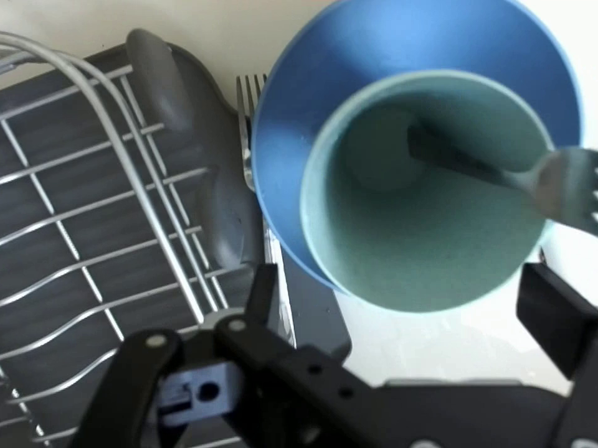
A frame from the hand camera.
Quick one: depth of pixel x=479, y=419? A rough figure will do. ~8 cm.
From the camera, how far is pixel x=376, y=116? A rough figure will do. ~27 cm.
Tell me how far into the scene pixel x=354, y=393 sits, measured from the camera. A rough figure will do. ~8 cm.
is the camera less than 5 cm away from pixel x=148, y=364 No.
Pixel x=148, y=364 from pixel x=1, y=368, distance? A rough figure will do. ~28 cm.
How far away does pixel x=316, y=362 sit from the point where this was shot? A rough figure will do. ~9 cm.
